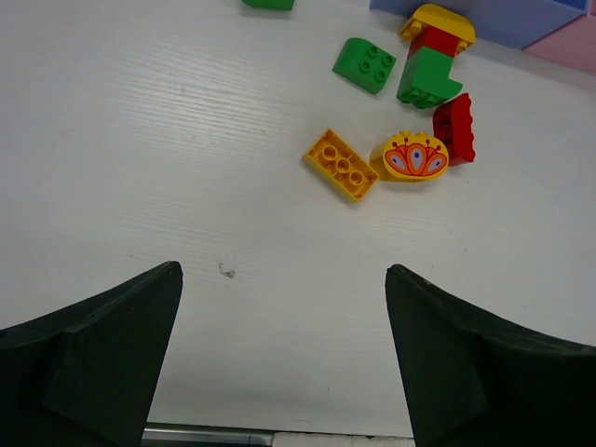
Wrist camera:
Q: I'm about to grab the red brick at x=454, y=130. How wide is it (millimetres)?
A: The span of the red brick at x=454, y=130 from edge to edge is 34 millimetres.
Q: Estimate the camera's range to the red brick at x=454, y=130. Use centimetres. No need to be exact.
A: The red brick at x=454, y=130 appears at a camera distance of 32 centimetres.
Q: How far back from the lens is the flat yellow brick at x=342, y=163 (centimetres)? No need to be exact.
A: The range from the camera to the flat yellow brick at x=342, y=163 is 32 centimetres.
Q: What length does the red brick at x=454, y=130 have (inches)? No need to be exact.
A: The longest visible dimension of the red brick at x=454, y=130 is 2 inches.
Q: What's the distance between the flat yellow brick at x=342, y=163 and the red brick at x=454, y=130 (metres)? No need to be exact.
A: The Euclidean distance from the flat yellow brick at x=342, y=163 to the red brick at x=454, y=130 measures 0.11 metres.
